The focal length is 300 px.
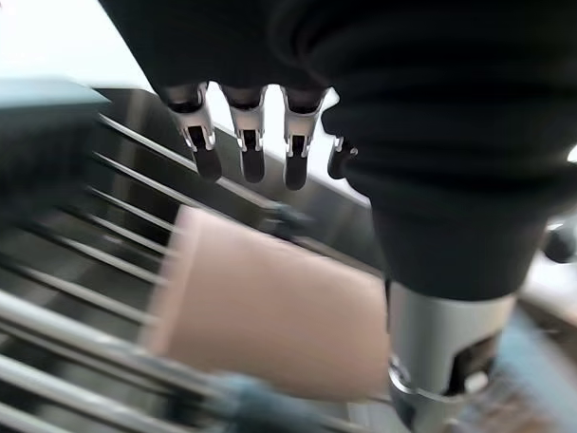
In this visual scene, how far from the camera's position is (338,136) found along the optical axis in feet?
0.229

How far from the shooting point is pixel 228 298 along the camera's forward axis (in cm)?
13.1

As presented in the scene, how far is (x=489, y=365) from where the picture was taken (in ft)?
0.231

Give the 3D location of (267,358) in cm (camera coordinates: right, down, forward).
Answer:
(-0.9, 6.3, 12.7)

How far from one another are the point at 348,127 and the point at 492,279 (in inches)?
1.61

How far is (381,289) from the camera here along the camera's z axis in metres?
0.160

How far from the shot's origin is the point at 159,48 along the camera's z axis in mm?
83

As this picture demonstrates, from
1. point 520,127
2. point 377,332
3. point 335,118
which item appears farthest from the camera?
point 377,332

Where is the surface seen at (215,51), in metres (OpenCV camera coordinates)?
(-0.019, -0.043, 0.083)

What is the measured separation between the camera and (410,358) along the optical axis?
0.230 feet

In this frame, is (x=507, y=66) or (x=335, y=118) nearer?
(x=507, y=66)

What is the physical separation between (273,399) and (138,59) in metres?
0.121

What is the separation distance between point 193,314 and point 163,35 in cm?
10.0

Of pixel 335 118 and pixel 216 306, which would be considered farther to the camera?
pixel 216 306

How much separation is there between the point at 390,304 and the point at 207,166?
137 millimetres

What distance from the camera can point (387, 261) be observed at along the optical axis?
0.214 feet

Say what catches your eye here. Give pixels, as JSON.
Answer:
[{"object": "cup", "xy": [270, 310]}]

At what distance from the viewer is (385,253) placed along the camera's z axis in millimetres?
65
